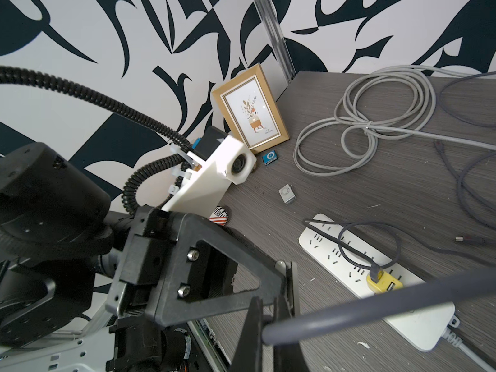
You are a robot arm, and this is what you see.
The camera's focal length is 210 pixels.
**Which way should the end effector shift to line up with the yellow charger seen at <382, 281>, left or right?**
right

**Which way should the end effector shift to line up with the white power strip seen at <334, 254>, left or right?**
right

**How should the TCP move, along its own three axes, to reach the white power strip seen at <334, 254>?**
10.9 cm right, 17.1 cm down, 21.3 cm forward

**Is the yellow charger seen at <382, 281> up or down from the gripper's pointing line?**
down

